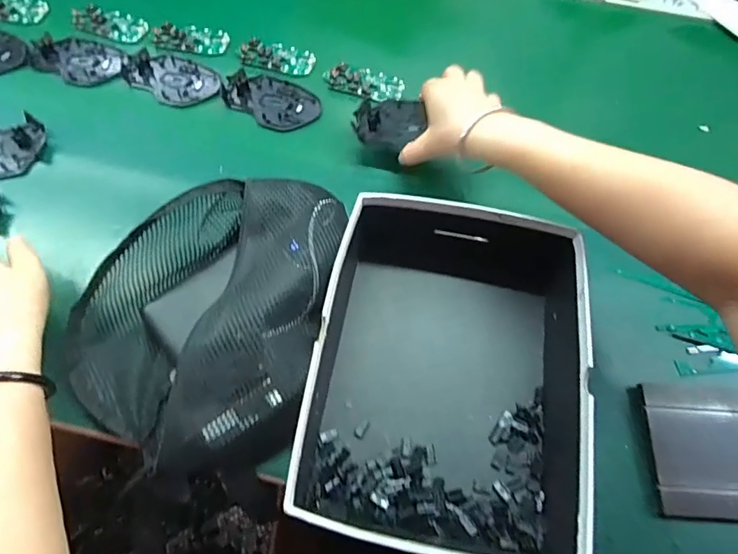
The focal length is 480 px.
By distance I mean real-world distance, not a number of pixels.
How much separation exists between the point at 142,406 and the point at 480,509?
28.3cm

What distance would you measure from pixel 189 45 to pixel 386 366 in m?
0.47

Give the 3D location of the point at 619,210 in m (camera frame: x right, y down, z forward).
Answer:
(0.173, -0.046, 0.329)

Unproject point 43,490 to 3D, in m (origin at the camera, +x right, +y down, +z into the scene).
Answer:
(-0.212, 0.138, 0.325)

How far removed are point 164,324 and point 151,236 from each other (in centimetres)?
7.5

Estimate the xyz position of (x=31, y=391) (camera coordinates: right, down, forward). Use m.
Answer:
(-0.234, 0.078, 0.343)

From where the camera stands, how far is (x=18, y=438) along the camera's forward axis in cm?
32.3

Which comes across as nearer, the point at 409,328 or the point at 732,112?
the point at 409,328

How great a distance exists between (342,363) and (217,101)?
34.9 cm

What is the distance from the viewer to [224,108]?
56.0cm

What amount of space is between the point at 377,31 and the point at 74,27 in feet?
1.44

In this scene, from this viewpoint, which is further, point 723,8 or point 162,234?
point 723,8

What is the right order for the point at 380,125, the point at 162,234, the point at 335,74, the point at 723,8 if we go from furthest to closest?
the point at 723,8, the point at 335,74, the point at 380,125, the point at 162,234

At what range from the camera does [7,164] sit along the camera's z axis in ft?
1.65

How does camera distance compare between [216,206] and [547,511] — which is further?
[216,206]

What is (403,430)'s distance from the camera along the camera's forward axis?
0.41m

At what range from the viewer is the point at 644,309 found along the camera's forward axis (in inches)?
18.09

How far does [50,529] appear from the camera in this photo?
0.31m

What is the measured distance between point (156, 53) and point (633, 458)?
0.67m

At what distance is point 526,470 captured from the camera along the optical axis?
15.48 inches

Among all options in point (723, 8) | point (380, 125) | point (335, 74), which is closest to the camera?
point (380, 125)

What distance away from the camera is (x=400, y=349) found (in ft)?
1.44

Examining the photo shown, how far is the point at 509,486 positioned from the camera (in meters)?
0.39
